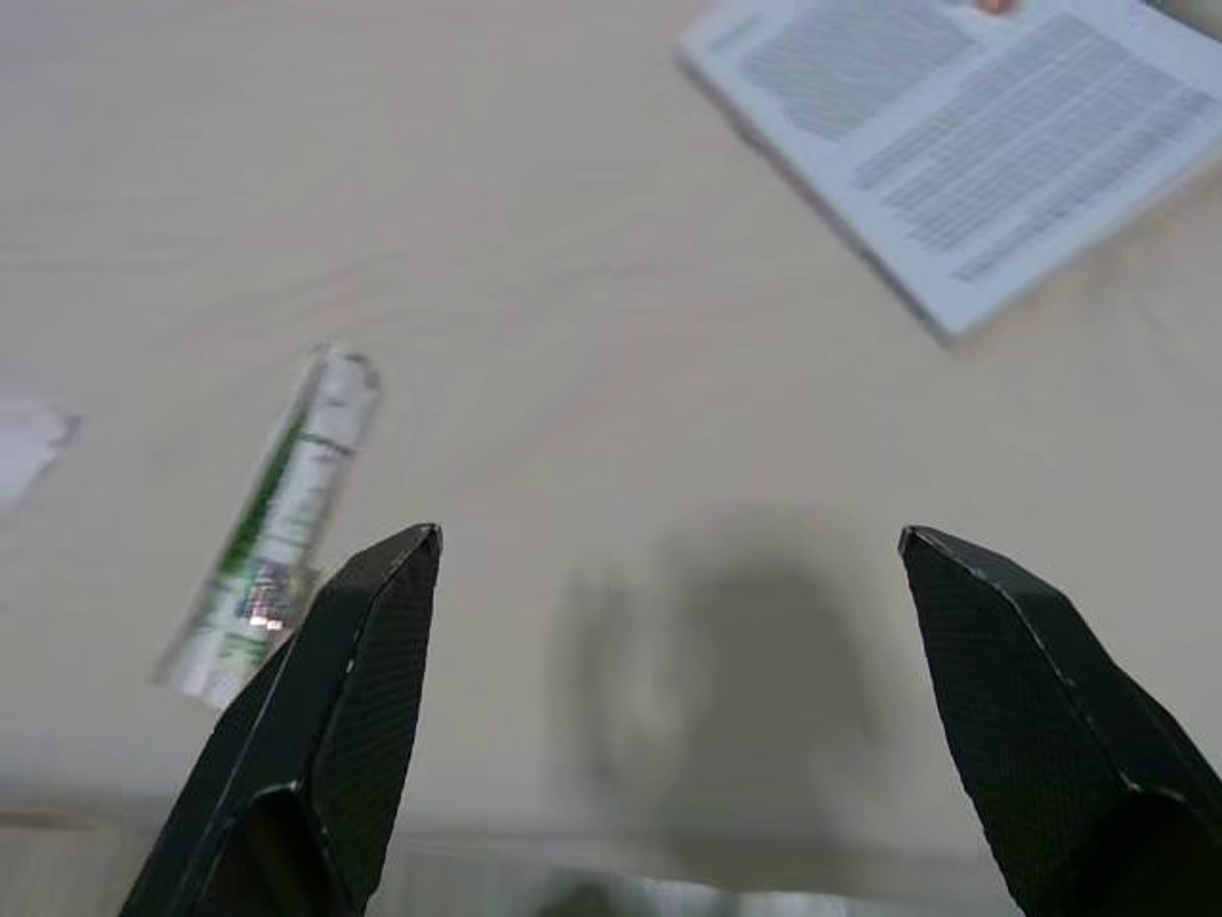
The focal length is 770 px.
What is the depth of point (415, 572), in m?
0.097
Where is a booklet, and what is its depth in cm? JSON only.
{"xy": [976, 134], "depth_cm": 29.9}
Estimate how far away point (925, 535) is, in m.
0.106
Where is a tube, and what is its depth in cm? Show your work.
Location: (279, 516)
Endpoints: (199, 698), (368, 359)
Span in the image = √((368 − 199)² + (698 − 359)²) = 379 px
True span ≈ 14.3 cm
Depth = focal length × true span / span in the image = 770 × 14.3 / 379 = 29.1 cm
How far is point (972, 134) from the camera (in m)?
0.299
